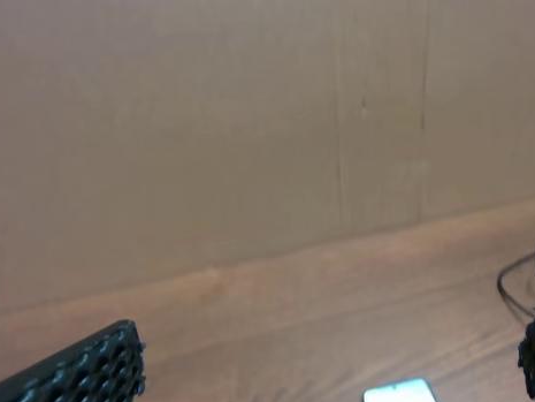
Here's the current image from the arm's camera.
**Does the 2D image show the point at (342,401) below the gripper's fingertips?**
Yes.

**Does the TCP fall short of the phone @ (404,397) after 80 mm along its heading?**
Yes

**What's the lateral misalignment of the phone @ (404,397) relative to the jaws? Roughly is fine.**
For the phone @ (404,397): 9 cm to the right.

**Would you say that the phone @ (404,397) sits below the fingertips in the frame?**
Yes.

